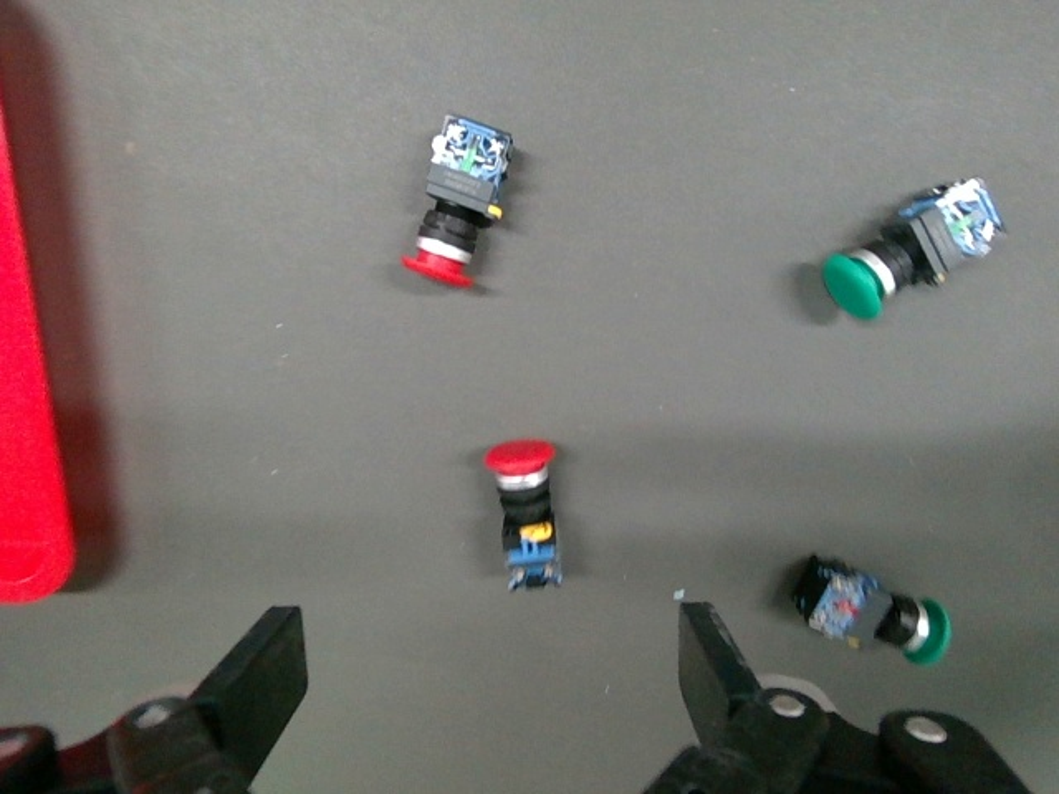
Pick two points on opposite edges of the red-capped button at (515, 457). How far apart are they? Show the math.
Real size ≈ 3.7 cm
Opposite edges: (485, 457), (553, 457)
Size in pixels = 553 - 485 = 68 px
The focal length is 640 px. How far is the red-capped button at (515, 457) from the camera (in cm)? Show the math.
Distance from the camera = focal length · real size / size in pixels = 640 · 3.7 / 68 = 34.8 cm
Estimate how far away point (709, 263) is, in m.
0.34
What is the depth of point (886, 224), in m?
0.34
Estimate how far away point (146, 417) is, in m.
0.37
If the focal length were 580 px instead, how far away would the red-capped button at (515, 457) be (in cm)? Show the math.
Distance from the camera = focal length · real size / size in pixels = 580 · 3.7 / 68 = 31.6 cm
